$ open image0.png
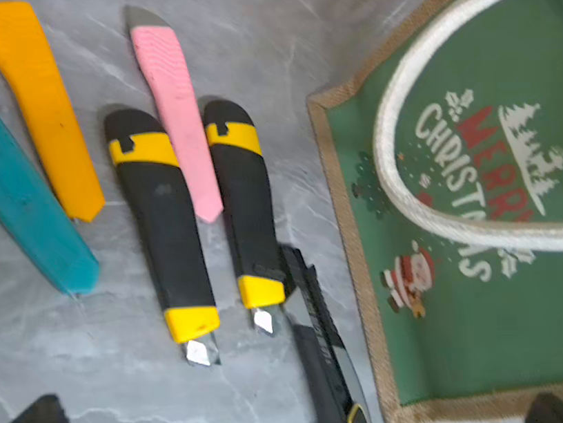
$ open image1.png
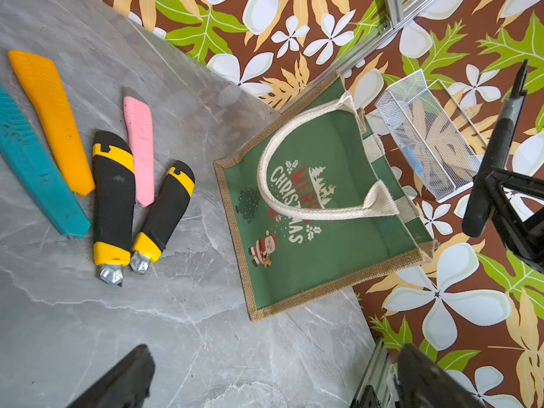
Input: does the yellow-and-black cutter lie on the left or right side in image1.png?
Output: left
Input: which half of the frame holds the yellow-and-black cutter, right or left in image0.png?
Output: left
